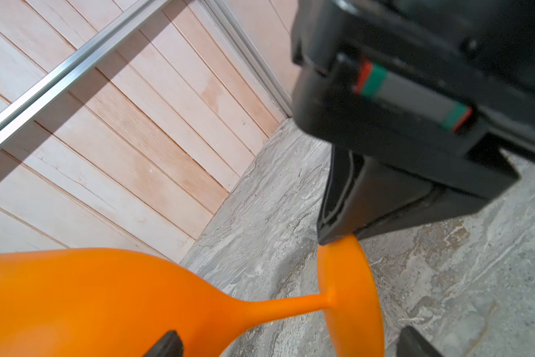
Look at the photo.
L/R of the bowl at pixel (37, 316) w.r.t. gripper:
left
Fingers up or down in cam image for the bowl at pixel (37, 316):
up
the stem at pixel (287, 306) distance from fingertips:
2.7 cm
